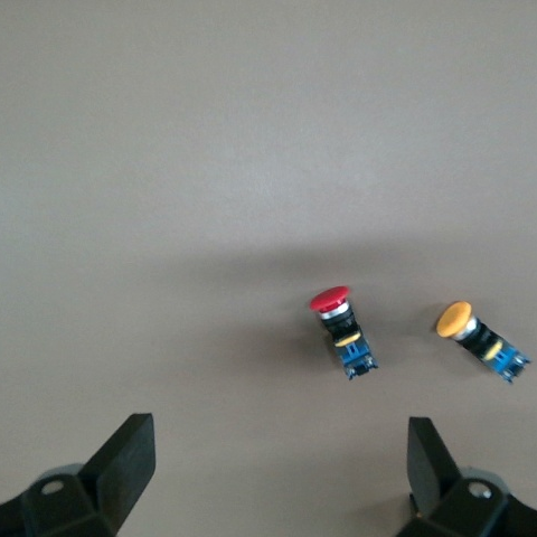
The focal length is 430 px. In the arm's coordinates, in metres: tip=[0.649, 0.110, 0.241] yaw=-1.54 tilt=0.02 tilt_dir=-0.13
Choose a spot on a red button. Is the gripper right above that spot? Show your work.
Red button: at (339, 326)
Going straight down, the gripper lands at: (299, 308)
Error right in the picture: about 0.036 m
Error up in the picture: about -0.012 m
Picture right, in the arm's axes = (cos(yaw), sin(yaw)) = (cos(-1.54), sin(-1.54)) = (0.031, -1.000)
Picture up, in the arm's axes = (-sin(yaw), cos(yaw)) = (1.000, 0.031)
Move = error right * picture right + error up * picture up = 0.036 * (0.031, -1.000) + (-0.012) * (1.000, 0.031) = (-0.011, -0.036) m
New position = tip + move = (0.649, 0.110) + (-0.011, -0.036) = (0.638, 0.074) m
Distance to move = sqrt((-0.011)^2 + (-0.036)^2) = 0.038 m
Lined up (within 0.02 m)? 0.038 >= 0.02, so no
